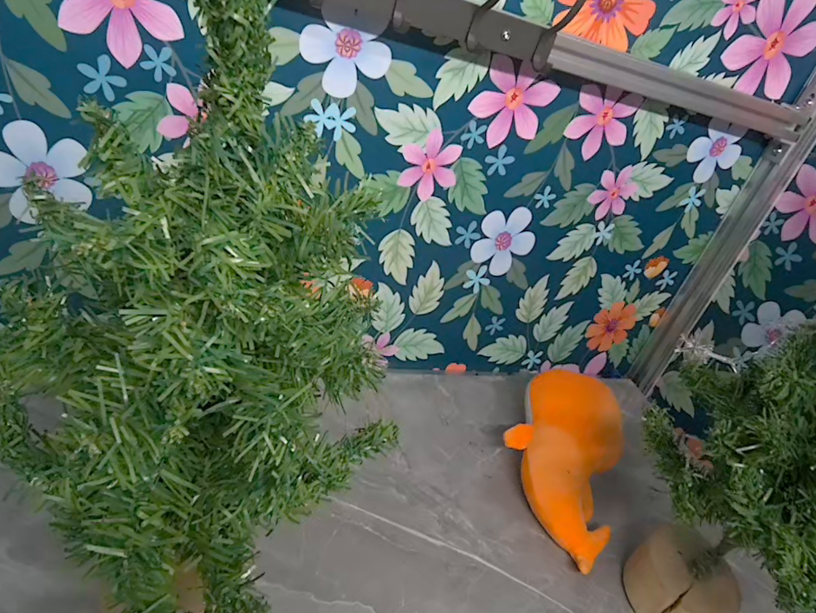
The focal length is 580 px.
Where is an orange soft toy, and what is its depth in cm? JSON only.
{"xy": [568, 458], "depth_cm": 62.4}
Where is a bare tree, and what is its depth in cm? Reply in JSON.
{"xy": [187, 341], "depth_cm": 24.8}
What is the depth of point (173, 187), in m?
0.258
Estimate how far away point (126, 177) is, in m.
0.262
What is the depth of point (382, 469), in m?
0.615
